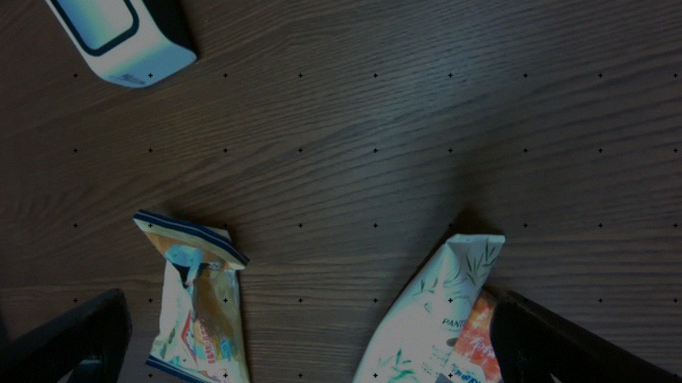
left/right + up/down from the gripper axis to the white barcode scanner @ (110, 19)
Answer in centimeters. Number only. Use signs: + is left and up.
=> [+17.3, +5.9]
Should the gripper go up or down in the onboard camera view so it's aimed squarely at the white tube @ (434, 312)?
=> down
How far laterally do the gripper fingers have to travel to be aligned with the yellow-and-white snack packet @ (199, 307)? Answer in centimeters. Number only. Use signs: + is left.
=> +10.6
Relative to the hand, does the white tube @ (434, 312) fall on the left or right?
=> right
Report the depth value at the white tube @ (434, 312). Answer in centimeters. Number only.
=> 28.1
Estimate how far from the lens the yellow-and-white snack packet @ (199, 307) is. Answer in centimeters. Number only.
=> 35.7
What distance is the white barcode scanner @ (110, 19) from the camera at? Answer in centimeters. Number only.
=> 32.0
